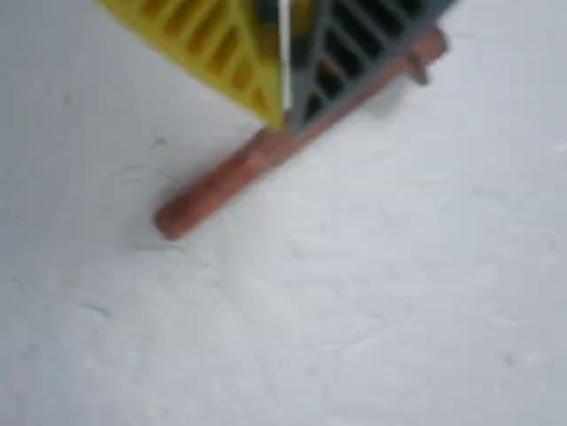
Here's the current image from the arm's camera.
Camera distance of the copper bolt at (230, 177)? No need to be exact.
Roughly 0.20 m from the viewpoint.
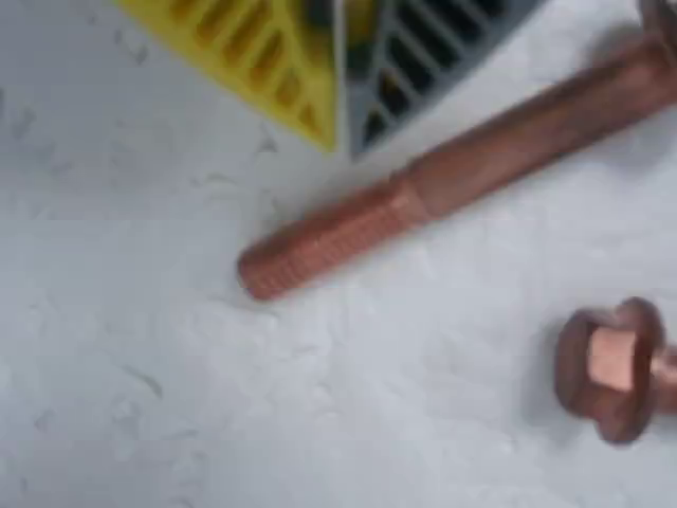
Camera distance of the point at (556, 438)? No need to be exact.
Roughly 0.15 m from the viewpoint.
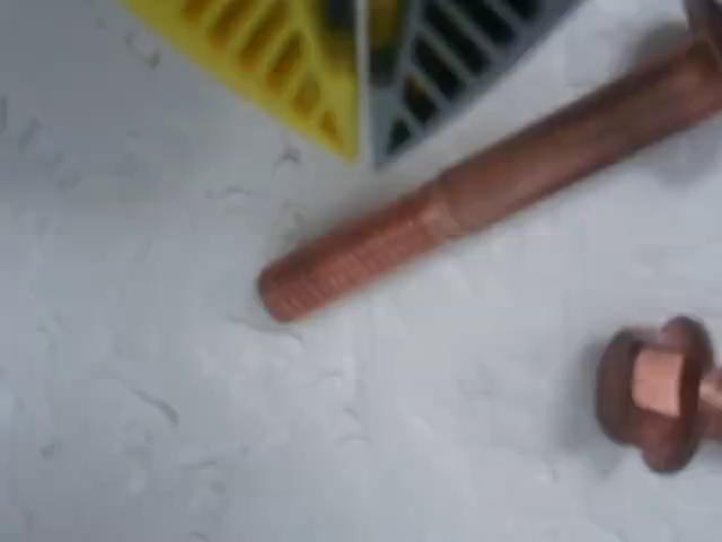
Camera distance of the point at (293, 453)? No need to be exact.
Roughly 0.15 m from the viewpoint.
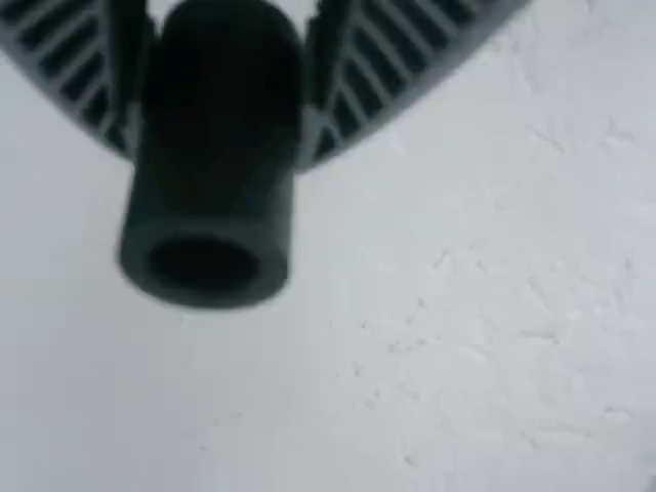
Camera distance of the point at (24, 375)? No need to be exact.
Roughly 0.25 m from the viewpoint.
